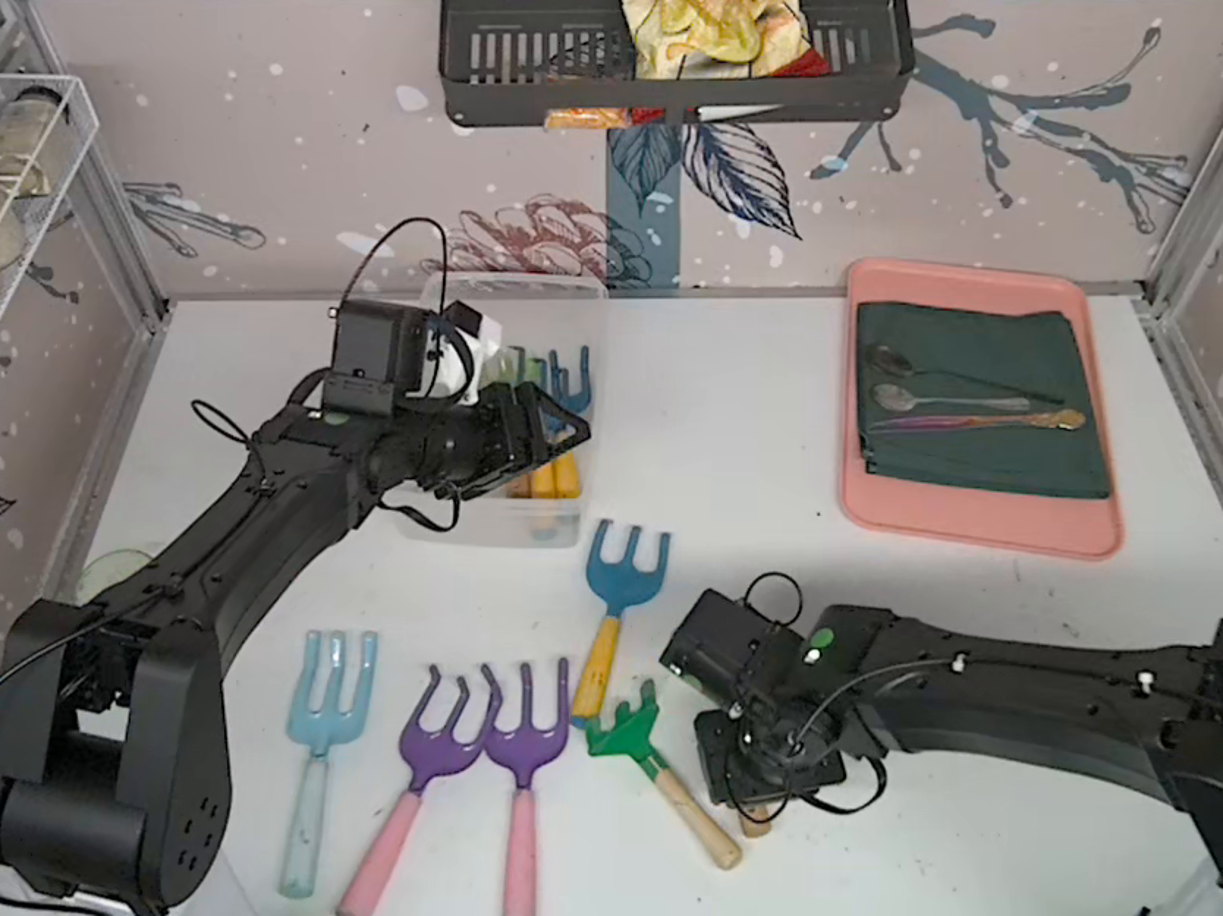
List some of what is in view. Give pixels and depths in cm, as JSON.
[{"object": "metal spoon", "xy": [890, 394], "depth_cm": 111.0}, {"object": "dark green cloth", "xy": [952, 397], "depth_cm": 113.6}, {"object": "pale spice jar", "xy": [22, 148], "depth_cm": 85.8}, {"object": "iridescent spoon", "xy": [1071, 416], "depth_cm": 110.8}, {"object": "black wire basket", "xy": [511, 40], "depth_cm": 96.2}]
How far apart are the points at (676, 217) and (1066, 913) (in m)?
0.77
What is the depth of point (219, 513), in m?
0.58
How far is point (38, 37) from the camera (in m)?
1.00
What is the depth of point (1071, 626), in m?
0.97
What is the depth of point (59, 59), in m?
1.04
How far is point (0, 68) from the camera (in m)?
0.94
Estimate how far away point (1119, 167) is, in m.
1.18
